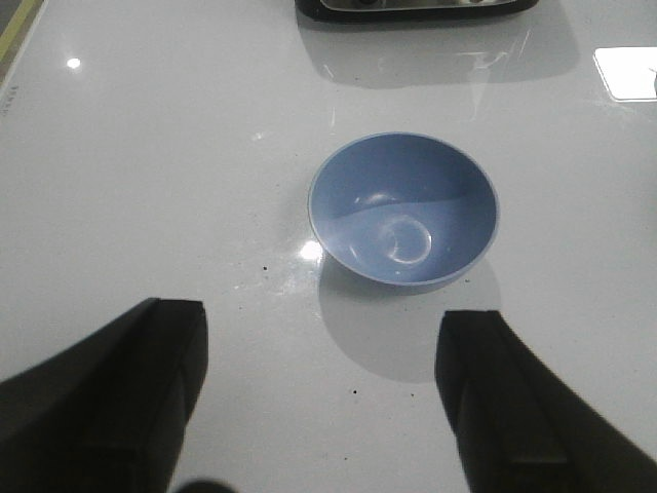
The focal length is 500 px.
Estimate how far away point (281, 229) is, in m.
0.41
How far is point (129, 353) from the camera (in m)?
0.09
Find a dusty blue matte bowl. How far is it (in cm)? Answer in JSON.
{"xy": [402, 207], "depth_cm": 41.6}
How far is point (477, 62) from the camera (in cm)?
51.9
